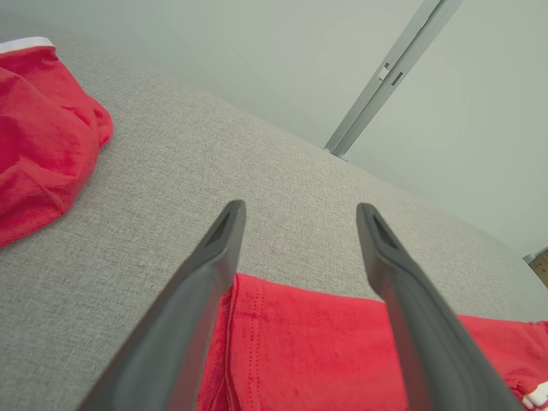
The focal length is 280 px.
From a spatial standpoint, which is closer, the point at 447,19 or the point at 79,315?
the point at 79,315

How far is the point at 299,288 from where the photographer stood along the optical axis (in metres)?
0.211

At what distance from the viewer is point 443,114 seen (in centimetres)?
66.5

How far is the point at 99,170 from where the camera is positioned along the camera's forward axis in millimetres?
203

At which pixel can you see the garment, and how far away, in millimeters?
[315,342], 188 millimeters

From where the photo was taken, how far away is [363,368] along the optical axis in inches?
7.49

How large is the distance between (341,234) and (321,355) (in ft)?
0.405

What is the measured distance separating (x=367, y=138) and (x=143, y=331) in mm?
748

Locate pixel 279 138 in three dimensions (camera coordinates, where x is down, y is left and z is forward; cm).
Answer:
(-8.9, -0.8, 37.1)

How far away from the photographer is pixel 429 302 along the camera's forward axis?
6.8 cm

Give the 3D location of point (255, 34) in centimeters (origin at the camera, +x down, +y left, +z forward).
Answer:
(-33.8, 3.6, 54.1)

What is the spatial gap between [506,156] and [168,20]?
89.8cm

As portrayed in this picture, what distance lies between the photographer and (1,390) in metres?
0.116

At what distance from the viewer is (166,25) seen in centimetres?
52.2

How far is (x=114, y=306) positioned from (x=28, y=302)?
38 millimetres

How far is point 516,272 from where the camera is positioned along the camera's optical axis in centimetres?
44.9

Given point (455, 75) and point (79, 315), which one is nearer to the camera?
point (79, 315)

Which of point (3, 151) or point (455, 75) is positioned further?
point (455, 75)
